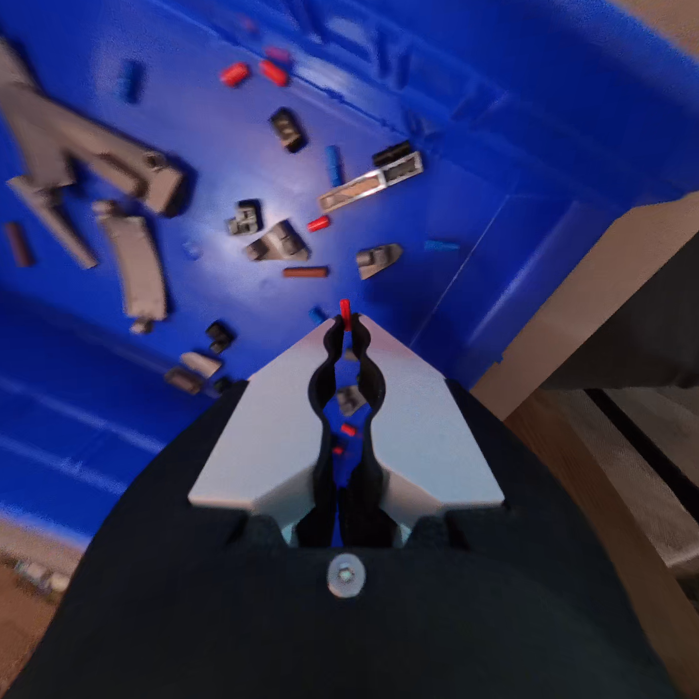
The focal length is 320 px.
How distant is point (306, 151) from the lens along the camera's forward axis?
0.472 ft

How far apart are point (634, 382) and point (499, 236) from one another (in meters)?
0.239

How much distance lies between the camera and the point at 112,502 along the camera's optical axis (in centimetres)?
15.3

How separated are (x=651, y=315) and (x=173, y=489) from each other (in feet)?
0.973

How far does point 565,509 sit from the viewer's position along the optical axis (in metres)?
0.062

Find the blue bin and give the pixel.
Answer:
[89, 383]

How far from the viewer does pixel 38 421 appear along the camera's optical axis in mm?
164

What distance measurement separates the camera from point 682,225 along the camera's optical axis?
5.52 inches

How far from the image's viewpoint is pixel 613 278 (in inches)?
6.07

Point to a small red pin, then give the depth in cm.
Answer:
(343, 312), 13.7 cm

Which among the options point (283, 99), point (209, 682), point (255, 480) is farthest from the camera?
point (283, 99)

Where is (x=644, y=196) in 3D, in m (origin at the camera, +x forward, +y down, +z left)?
(0.080, -0.038, -0.073)

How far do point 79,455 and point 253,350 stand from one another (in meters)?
0.100

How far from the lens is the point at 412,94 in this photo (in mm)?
91

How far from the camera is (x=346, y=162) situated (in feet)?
0.471

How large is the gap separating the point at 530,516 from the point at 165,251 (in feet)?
0.646

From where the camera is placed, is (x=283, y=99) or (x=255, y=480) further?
(x=283, y=99)

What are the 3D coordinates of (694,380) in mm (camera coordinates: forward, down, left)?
(260, 25, -278)
